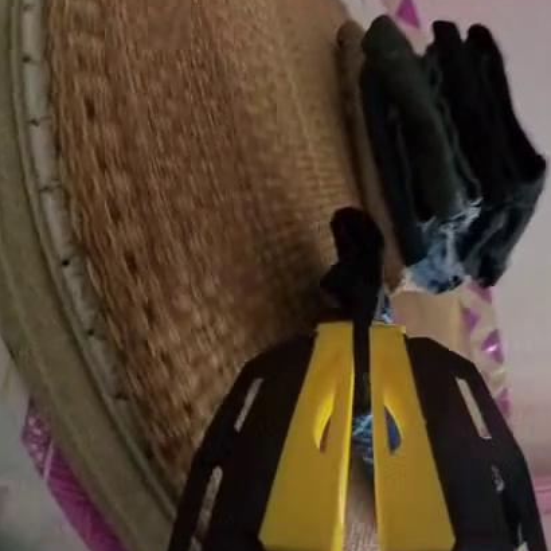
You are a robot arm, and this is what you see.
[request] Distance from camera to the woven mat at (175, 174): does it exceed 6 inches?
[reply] yes
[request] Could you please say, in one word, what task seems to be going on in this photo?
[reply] Tidying
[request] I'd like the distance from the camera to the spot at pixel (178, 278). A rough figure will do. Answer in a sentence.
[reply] It's 8 inches away.
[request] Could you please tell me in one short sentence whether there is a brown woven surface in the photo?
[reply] Yes, there is a brown woven surface in the photo.
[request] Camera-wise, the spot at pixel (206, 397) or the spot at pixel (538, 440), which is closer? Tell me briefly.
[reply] The spot at pixel (206, 397).
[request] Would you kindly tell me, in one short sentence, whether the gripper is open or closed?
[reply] The gripper looks closed, with its jaws pinched around something dark.
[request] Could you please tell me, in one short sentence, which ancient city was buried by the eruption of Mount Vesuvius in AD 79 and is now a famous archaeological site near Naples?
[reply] The city was Pompeii.
